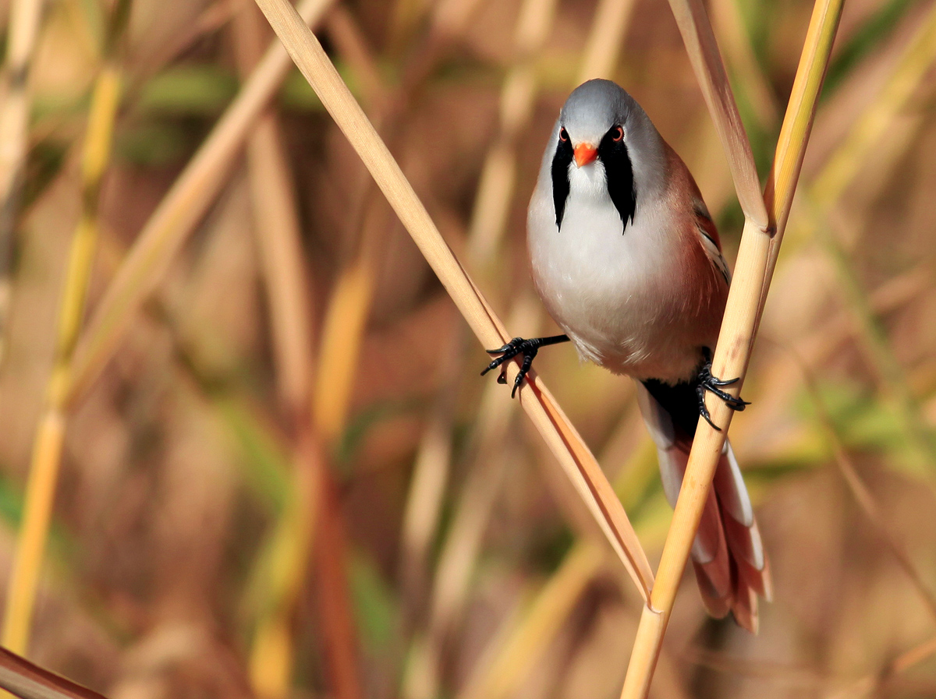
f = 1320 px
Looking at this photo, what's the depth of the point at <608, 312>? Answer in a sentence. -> In this image, the depth of the point at <608, 312> is roughly 30.0 centimeters.
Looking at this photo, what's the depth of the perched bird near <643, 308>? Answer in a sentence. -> In this image, the depth of the perched bird near <643, 308> is roughly 30.0 centimeters.
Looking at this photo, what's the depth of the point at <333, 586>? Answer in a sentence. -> In this image, the depth of the point at <333, 586> is roughly 36.6 centimeters.
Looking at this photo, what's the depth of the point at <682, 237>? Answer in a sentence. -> In this image, the depth of the point at <682, 237> is roughly 30.2 centimeters.
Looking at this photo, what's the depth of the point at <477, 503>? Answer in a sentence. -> In this image, the depth of the point at <477, 503> is roughly 39.5 centimeters.
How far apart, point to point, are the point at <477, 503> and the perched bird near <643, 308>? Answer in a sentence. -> The point at <477, 503> and the perched bird near <643, 308> are 11.7 centimeters apart.
